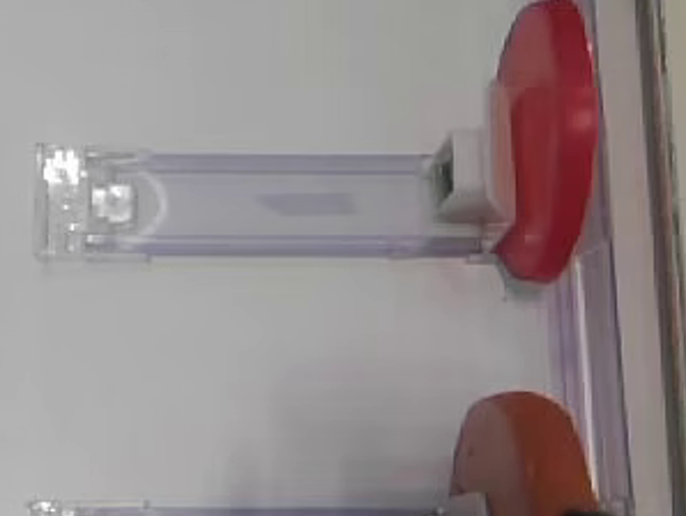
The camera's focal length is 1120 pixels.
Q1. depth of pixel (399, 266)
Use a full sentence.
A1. From the viewpoint of this photo, pixel (399, 266) is 0.372 meters away.

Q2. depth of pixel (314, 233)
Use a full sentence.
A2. From the viewpoint of this photo, pixel (314, 233) is 0.371 meters away.

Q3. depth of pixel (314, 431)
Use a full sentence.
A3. From the viewpoint of this photo, pixel (314, 431) is 0.355 meters away.

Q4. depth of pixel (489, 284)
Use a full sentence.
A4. From the viewpoint of this photo, pixel (489, 284) is 0.375 meters away.

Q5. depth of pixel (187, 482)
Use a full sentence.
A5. From the viewpoint of this photo, pixel (187, 482) is 0.346 meters away.

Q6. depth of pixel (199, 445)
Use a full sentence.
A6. From the viewpoint of this photo, pixel (199, 445) is 0.349 meters away.

